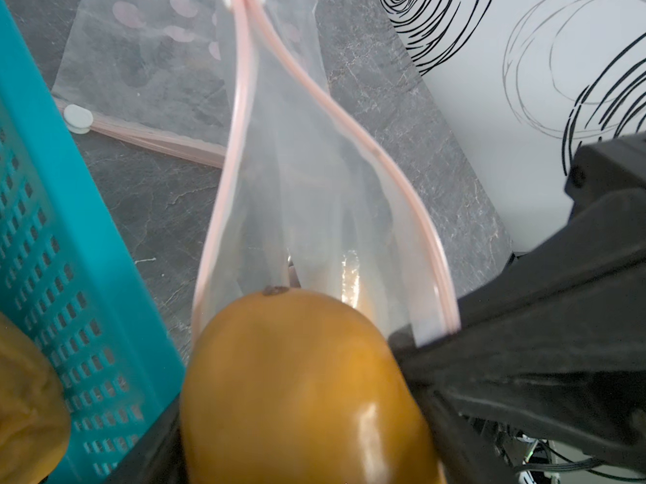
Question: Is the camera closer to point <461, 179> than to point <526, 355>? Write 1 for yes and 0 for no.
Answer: 0

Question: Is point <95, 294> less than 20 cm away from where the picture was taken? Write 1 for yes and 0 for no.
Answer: 1

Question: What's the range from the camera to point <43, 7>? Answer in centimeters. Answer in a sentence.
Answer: I'd estimate 21.2 cm.

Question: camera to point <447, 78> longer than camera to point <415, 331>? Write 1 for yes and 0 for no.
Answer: 1

